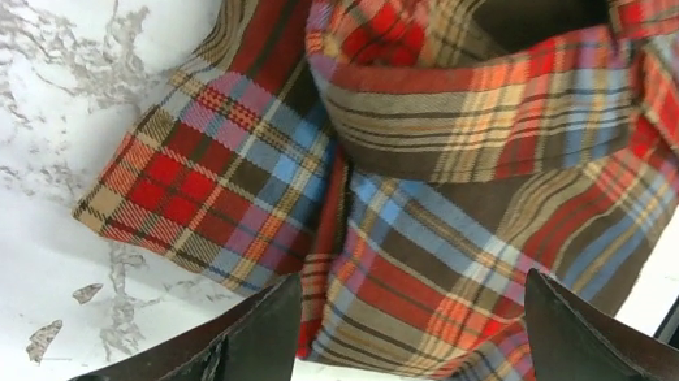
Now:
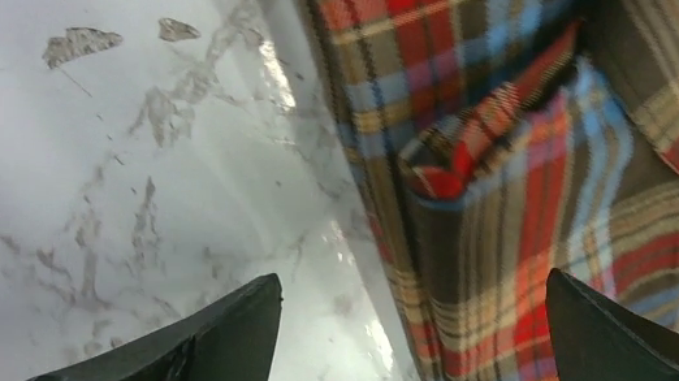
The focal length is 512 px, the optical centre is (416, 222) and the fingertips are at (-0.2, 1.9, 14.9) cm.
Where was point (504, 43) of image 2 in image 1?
[291, 168]
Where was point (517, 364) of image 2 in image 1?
[494, 344]
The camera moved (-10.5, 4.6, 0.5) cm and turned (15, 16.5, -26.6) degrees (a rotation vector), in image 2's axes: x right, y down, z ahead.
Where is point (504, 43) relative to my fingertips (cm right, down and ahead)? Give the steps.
Same point in image 1: (291, 168)
Lens distortion: small
With the camera's turn undone = (291, 168) rotated by (-15, -16.5, 26.6) degrees = (136, 208)
Shift in x = 136 − 504 = -368 px
Pixels from centre = 136 − 416 = -280 px
Depth = (focal length × move right − pixels from centre × move ahead) ÷ shift = (512 × (-10.5) − (-280) × 0.5) ÷ (-368) = (-5376 − (-140)) ÷ (-368) = -5236 ÷ (-368) = 14.2 cm
Right of the camera = (x − centre x) × depth ÷ focal length = (504 − 416) × 14.2 ÷ 512 = 2.4 cm
Down from the camera = (y − centre y) × depth ÷ focal length = (43 − 222) × 14.2 ÷ 512 = -5.0 cm
Offset = (right, down, depth) − fingertips = (2.4, -5.0, 14.2) − (-0.2, 1.9, 14.9) = (2.6, -6.9, -0.7) cm
Would closing now pinch that exact spot? no
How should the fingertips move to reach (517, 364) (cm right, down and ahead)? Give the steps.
Same point in image 1: (494, 344)
Lens distortion: small
With the camera's turn undone = (494, 344) rotated by (-15, -16.5, 26.6) degrees = (246, 487)
Shift in x = 246 − 517 = -271 px
Pixels from centre = 246 − 416 = -170 px
Depth = (focal length × move right − pixels from centre × move ahead) ÷ shift = (512 × (-10.5) − (-170) × 0.5) ÷ (-271) = (-5376 − (-85)) ÷ (-271) = -5291 ÷ (-271) = 19.5 cm
Right of the camera = (x − centre x) × depth ÷ focal length = (517 − 416) × 19.5 ÷ 512 = 3.8 cm
Down from the camera = (y − centre y) × depth ÷ focal length = (364 − 222) × 19.5 ÷ 512 = 5.4 cm
Offset = (right, down, depth) − fingertips = (3.8, 5.4, 19.5) − (-0.2, 1.9, 14.9) = (4.0, 3.5, 4.6) cm
Would closing now pinch that exact spot? no
